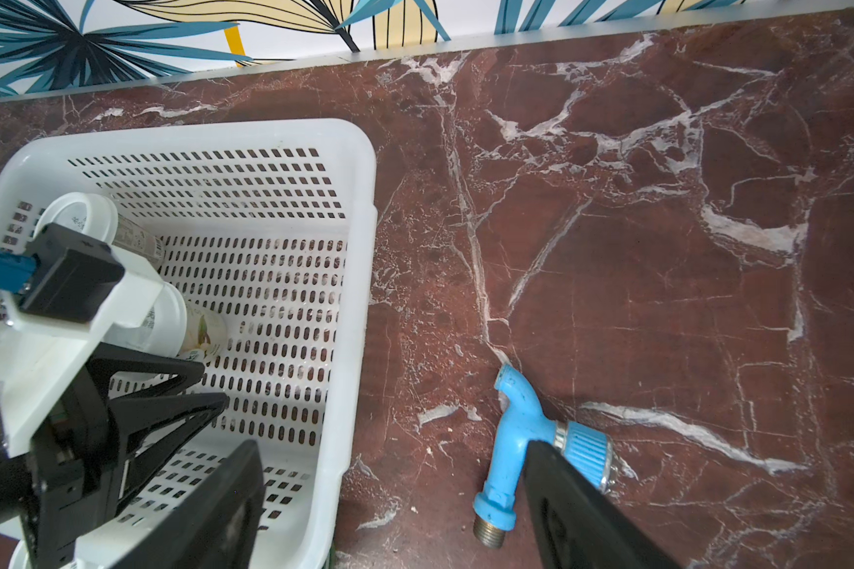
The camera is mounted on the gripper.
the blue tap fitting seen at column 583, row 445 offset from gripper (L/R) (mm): 121 to the right
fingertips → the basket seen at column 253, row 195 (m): 0.27
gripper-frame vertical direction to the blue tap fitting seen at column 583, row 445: down
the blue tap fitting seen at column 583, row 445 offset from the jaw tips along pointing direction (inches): 3
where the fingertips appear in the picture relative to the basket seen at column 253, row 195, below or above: below
